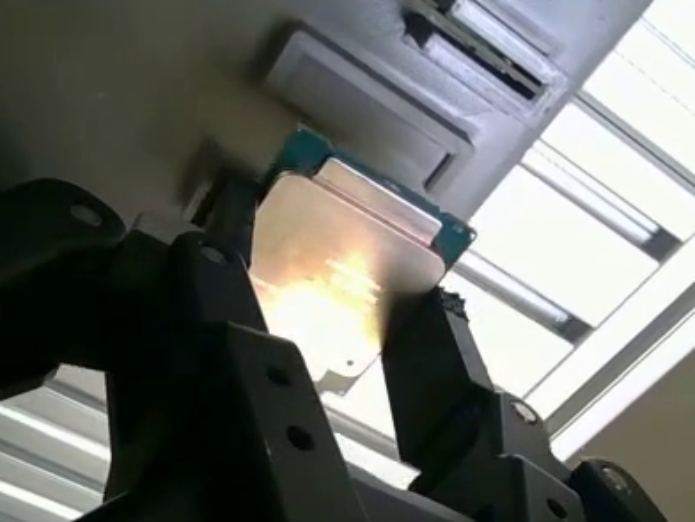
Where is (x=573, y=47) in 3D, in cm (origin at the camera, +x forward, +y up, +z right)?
(19.0, 5.6, 5.9)

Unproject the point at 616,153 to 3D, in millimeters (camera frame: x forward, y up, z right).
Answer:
(216, 32, 80)

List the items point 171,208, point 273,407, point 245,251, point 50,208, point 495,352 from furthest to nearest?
point 495,352 → point 171,208 → point 245,251 → point 50,208 → point 273,407

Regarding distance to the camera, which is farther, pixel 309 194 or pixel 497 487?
pixel 309 194

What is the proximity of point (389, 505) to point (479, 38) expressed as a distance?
119 millimetres

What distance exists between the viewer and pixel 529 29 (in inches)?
7.37

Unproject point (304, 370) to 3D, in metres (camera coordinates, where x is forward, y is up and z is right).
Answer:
(0.090, -0.014, -0.006)

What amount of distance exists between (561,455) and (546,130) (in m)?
0.131

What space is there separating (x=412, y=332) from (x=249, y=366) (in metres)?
0.071

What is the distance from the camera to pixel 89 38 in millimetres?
182

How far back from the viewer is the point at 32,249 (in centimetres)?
9.3

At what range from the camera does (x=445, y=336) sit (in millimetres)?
139

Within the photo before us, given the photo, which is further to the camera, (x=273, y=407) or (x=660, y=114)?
(x=660, y=114)

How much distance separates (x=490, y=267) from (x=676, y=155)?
0.211 feet

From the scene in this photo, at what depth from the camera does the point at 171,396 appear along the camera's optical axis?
3.55 inches

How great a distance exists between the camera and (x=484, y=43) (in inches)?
6.62

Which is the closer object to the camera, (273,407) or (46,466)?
(273,407)

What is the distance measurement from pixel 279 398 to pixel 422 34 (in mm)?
120

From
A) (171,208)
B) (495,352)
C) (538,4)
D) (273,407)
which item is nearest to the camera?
(273,407)

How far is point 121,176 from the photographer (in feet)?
0.660

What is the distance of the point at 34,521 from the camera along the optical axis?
0.280m

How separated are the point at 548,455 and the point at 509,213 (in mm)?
120

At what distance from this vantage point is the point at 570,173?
0.714 ft
